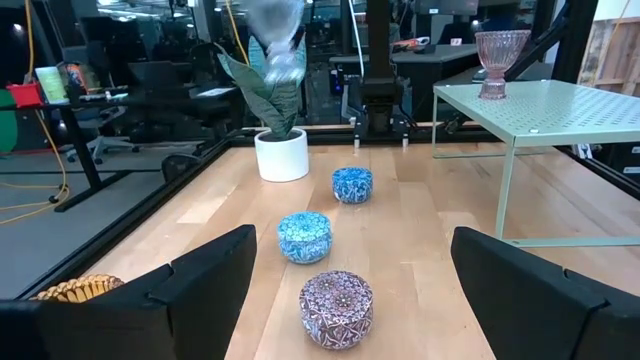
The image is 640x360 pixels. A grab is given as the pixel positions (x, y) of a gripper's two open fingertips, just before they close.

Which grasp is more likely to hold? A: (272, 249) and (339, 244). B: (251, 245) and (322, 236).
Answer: A

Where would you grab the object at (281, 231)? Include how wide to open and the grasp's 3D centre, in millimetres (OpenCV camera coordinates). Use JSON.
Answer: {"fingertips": [[271, 248], [339, 241]], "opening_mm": 81, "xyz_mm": [-20, 73, 384]}

